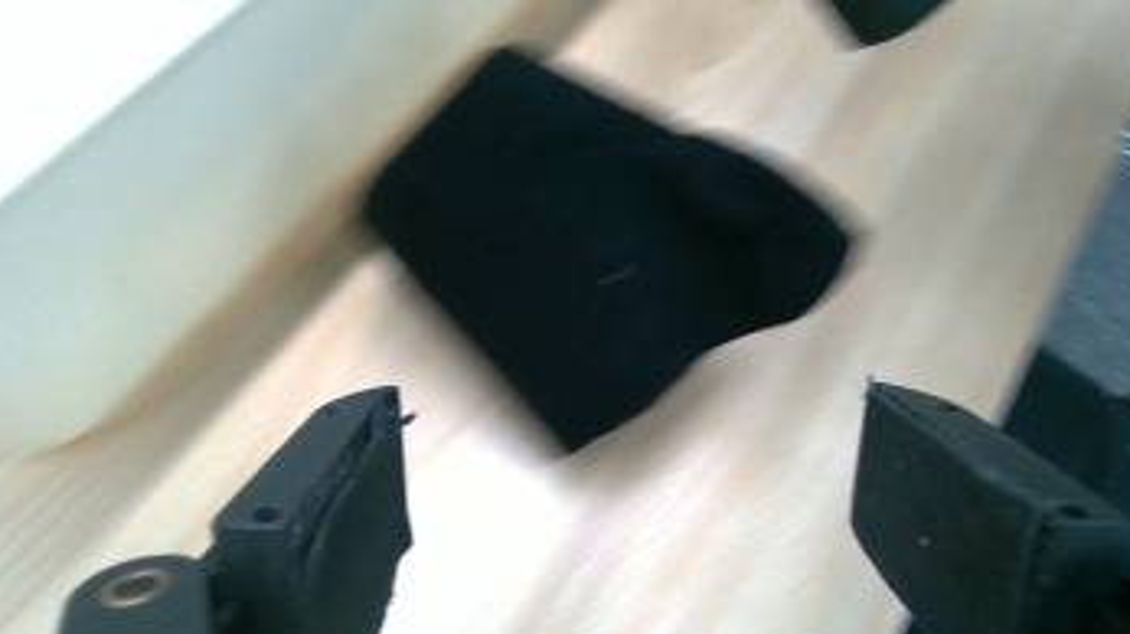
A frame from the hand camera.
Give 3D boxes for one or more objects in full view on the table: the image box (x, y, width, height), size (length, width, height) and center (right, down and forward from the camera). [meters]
1. black cloth: [366, 49, 483, 399]; [0.099, 0.068, 0.054]; [0.004, -0.015, 0.186] m

